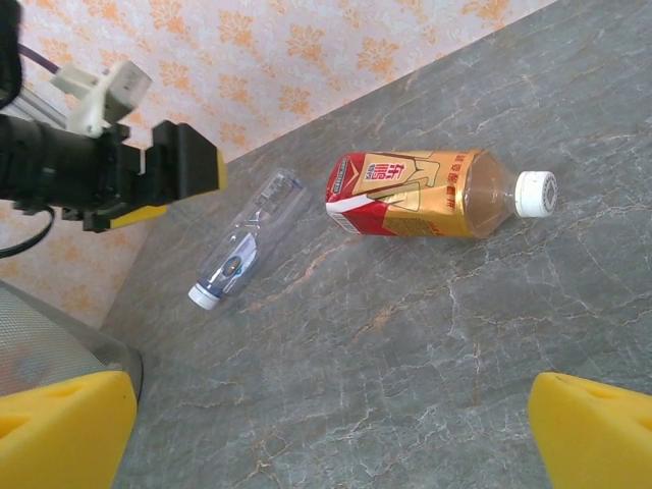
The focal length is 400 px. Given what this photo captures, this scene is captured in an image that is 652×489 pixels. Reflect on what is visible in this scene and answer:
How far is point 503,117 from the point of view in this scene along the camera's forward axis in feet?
1.203

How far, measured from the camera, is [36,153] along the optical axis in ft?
0.834

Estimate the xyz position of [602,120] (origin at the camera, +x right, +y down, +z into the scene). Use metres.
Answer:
(0.209, -0.092, 0.302)

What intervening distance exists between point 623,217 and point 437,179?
12.0 centimetres

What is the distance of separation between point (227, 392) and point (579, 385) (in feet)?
1.173

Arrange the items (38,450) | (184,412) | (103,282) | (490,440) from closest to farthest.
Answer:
(38,450) < (490,440) < (184,412) < (103,282)

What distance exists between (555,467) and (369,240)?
0.303 metres

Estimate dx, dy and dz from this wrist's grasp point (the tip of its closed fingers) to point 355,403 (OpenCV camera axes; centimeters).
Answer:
(1.8, 8.6, 20.1)

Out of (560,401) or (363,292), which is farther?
(363,292)

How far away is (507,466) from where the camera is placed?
217 mm

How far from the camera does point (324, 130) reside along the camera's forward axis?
1.841ft

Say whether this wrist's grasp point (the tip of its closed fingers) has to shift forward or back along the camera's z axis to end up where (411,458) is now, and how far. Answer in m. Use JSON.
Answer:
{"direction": "forward", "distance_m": 0.156}

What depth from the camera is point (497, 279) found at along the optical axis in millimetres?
282

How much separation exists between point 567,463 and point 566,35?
1.387 ft

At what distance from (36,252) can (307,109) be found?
1.713 ft

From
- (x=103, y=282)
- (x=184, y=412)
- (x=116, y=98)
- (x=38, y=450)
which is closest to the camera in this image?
(x=38, y=450)

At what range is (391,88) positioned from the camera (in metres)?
0.519

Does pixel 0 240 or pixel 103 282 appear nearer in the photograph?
pixel 0 240

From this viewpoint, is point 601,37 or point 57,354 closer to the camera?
point 601,37

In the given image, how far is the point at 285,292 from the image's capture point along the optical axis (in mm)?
415

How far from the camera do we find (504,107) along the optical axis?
1.226 ft

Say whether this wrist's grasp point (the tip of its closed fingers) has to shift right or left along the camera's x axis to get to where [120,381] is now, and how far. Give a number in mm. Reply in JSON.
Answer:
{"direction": "left", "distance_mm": 47}

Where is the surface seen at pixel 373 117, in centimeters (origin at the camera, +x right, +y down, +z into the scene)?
(5.5, -15.6, 50.3)

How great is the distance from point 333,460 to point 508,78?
378 millimetres

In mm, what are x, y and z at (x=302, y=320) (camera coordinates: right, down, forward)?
(-27, 75, 378)

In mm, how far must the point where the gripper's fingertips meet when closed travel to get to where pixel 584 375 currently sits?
193

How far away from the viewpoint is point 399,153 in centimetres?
32.2
